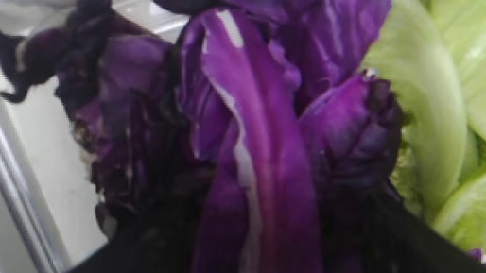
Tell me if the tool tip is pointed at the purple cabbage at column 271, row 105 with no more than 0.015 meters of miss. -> No
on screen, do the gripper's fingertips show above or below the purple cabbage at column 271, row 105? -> Below
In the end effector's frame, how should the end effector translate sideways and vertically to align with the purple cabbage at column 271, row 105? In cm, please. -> Left 0.1 centimeters; up 2.9 centimeters
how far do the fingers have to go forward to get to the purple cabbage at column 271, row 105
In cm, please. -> 1.5 centimeters
